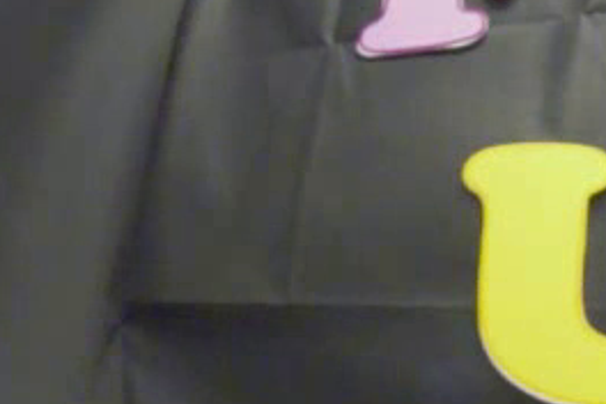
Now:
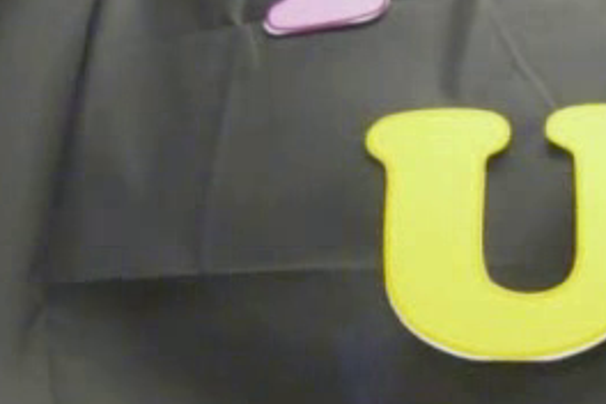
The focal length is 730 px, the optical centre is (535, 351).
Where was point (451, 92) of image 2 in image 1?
[552, 125]
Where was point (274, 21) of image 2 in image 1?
[367, 43]
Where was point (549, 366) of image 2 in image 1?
out of view
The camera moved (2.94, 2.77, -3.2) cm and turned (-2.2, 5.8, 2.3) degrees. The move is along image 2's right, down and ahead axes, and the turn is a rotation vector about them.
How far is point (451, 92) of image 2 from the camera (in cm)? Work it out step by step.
In image 1: (552, 125)
Lens distortion: too large to triangulate
Estimated depth ~ 84.9 cm
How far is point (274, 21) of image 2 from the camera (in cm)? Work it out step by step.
In image 1: (367, 43)
Lens distortion: too large to triangulate
Estimated depth ~ 89.2 cm
